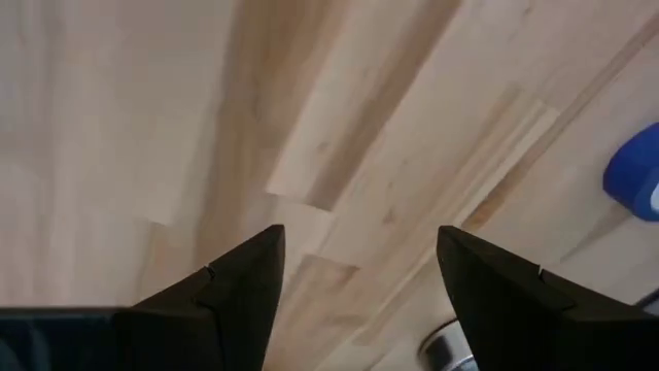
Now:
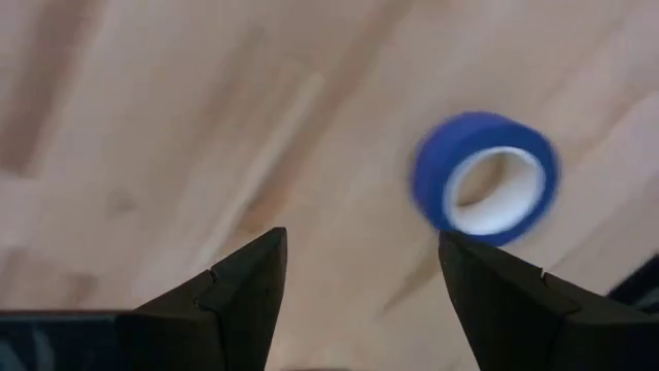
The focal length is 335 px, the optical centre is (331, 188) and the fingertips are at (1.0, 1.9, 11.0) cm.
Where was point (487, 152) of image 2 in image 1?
out of view
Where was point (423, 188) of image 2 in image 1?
[616, 180]
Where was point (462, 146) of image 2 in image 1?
out of view
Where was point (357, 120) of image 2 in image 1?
[574, 139]
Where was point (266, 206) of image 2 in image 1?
[489, 206]
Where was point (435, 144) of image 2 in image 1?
[630, 148]
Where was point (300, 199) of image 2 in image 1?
[513, 200]
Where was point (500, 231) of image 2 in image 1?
out of view
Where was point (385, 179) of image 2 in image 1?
[584, 177]
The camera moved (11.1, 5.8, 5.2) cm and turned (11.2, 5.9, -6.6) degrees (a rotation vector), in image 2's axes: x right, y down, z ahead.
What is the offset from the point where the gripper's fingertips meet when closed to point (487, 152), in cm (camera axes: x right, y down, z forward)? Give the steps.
Match in image 1: out of view, so can't triangulate
Estimated depth ≈ 14.7 cm
Right of the camera = (x - centre x) × depth / focal length = (487 - 331) × 14.7 / 335 = 6.8 cm
Down from the camera = (y - centre y) × depth / focal length = (152 - 188) × 14.7 / 335 = -1.6 cm
Offset = (right, down, depth) - fingertips = (6.8, -1.6, 14.7) - (1.0, 1.9, 11.0) = (5.8, -3.5, 3.7) cm
Between the fingers? no
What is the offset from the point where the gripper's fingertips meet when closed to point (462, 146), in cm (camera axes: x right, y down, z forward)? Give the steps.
Match in image 1: out of view, so can't triangulate
Estimated depth ≈ 14.5 cm
Right of the camera = (x - centre x) × depth / focal length = (462 - 331) × 14.5 / 335 = 5.7 cm
Down from the camera = (y - centre y) × depth / focal length = (146 - 188) × 14.5 / 335 = -1.8 cm
Offset = (right, down, depth) - fingertips = (5.7, -1.8, 14.5) - (1.0, 1.9, 11.0) = (4.7, -3.7, 3.5) cm
Between the fingers? no
